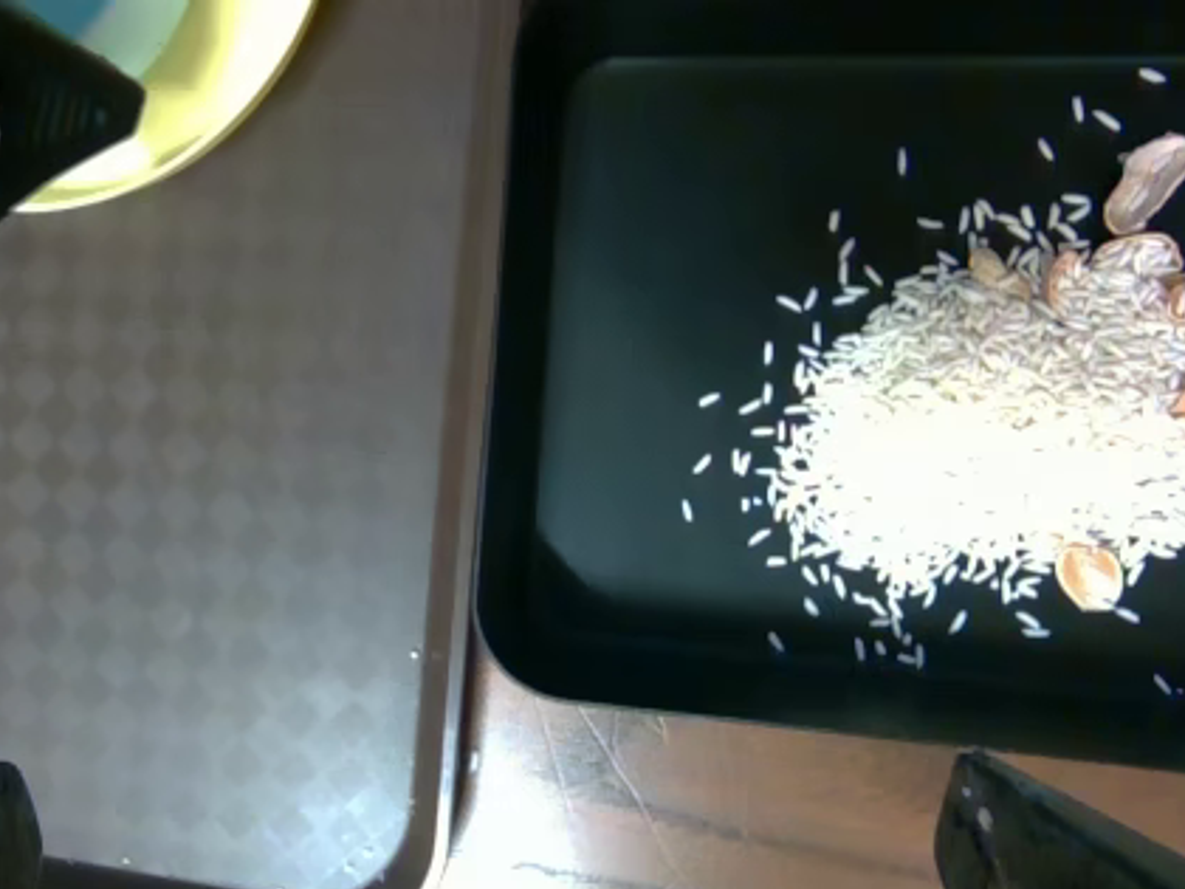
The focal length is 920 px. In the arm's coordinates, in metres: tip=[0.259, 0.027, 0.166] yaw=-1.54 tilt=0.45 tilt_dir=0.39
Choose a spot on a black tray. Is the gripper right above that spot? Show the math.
Black tray: pixel (718, 114)
Where the gripper would land: (569, 619)
Offset right in the image ≈ 0.040 m
Offset up in the image ≈ 0.144 m
Image right, in the arm's axes = (cos(yaw), sin(yaw)) = (cos(-1.54), sin(-1.54)) = (0.031, -1.000)
Image up, in the arm's axes = (-sin(yaw), cos(yaw)) = (1.000, 0.031)
Move = offset right × image right + offset up × image up = 0.040 × (0.031, -1.000) + 0.144 × (1.000, 0.031) = (0.145, -0.036) m
New position = tip + move = (0.259, 0.027) + (0.145, -0.036) = (0.404, -0.009) m
Length of the move = √(0.145² + (-0.036)²) = 0.149 m
Lined up (within 0.02 m)? 0.149 ≥ 0.02, so no
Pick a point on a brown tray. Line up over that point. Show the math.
Brown tray: pixel (134, 433)
Where the gripper would land: (569, 619)
Offset right in the image ≈ -0.137 m
Offset up in the image ≈ 0.055 m
Image right, in the arm's axes = (cos(yaw), sin(yaw)) = (cos(-1.54), sin(-1.54)) = (0.031, -1.000)
Image up, in the arm's axes = (-sin(yaw), cos(yaw)) = (1.000, 0.031)
Move = offset right × image right + offset up × image up = -0.137 × (0.031, -1.000) + 0.055 × (1.000, 0.031) = (0.051, 0.139) m
New position = tip + move = (0.259, 0.027) + (0.051, 0.139) = (0.310, 0.166) m
Length of the move = √(0.051² + 0.139²) = 0.148 m
Already lined up (within 0.02 m)? 0.148 ≥ 0.02, so no
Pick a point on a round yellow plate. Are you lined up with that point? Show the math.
Round yellow plate: pixel (224, 60)
Where the gripper would land: (569, 619)
Offset right in the image ≈ -0.104 m
Offset up in the image ≈ 0.166 m
Image right, in the arm's axes = (cos(yaw), sin(yaw)) = (cos(-1.54), sin(-1.54)) = (0.031, -1.000)
Image up, in the arm's axes = (-sin(yaw), cos(yaw)) = (1.000, 0.031)
Move = offset right × image right + offset up × image up = -0.104 × (0.031, -1.000) + 0.166 × (1.000, 0.031) = (0.163, 0.109) m
New position = tip + move = (0.259, 0.027) + (0.163, 0.109) = (0.422, 0.136) m
Length of the move = √(0.163² + 0.109²) = 0.196 m
Lined up (within 0.02 m)? 0.196 ≥ 0.02, so no
